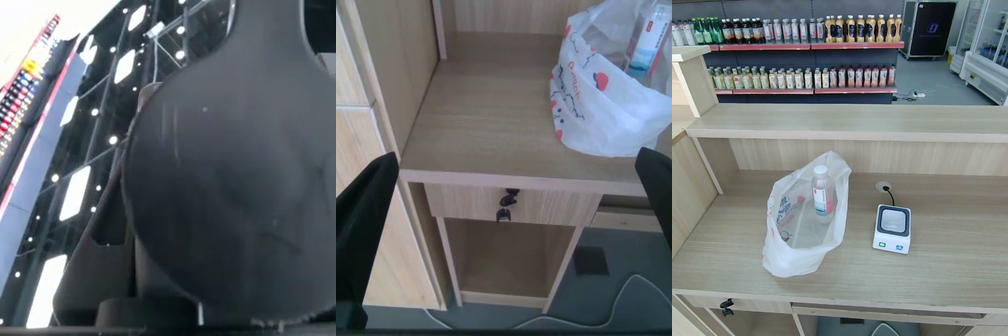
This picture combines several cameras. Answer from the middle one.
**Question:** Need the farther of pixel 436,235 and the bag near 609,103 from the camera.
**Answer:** Pixel 436,235.

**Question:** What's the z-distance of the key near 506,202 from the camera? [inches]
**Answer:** 18.8 in.

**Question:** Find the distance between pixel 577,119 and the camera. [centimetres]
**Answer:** 47.2 cm.

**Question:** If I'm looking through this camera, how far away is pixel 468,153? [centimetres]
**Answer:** 47.1 cm.

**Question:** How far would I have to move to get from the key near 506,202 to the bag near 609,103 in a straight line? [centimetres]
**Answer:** 20.5 cm.

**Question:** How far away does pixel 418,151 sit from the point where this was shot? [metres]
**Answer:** 0.470 m.

